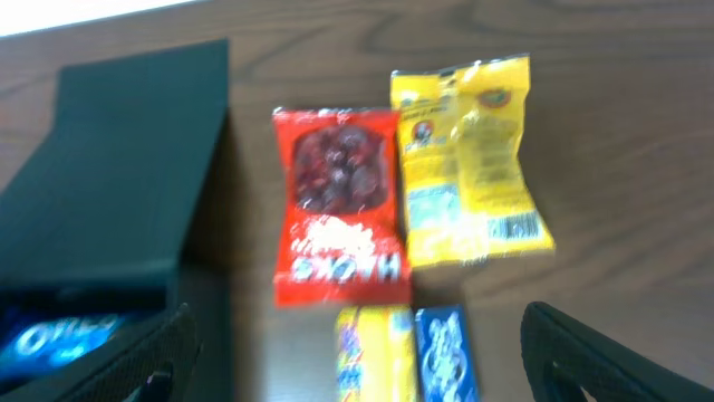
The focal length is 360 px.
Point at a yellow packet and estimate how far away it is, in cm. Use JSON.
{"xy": [474, 221], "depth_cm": 27.3}
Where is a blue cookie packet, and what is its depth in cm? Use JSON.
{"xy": [447, 370], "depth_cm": 26.3}
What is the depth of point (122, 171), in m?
0.317
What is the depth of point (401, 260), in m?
0.289
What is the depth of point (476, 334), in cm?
28.8
